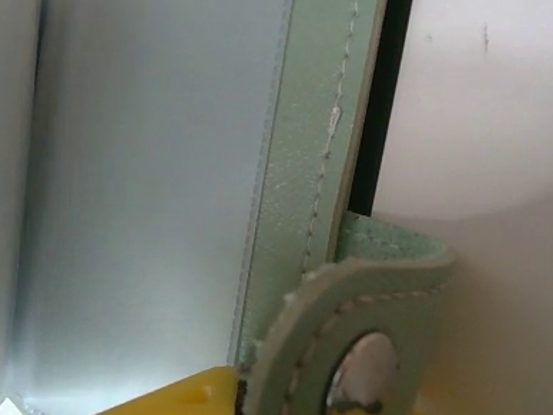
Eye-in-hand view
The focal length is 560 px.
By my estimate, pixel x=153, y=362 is 10.1 cm from the camera.
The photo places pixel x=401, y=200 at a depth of 8.4 cm.
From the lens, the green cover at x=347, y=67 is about 8.2 cm away.
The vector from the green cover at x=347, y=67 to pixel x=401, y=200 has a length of 2.1 cm.
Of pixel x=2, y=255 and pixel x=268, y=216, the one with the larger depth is pixel x=2, y=255.
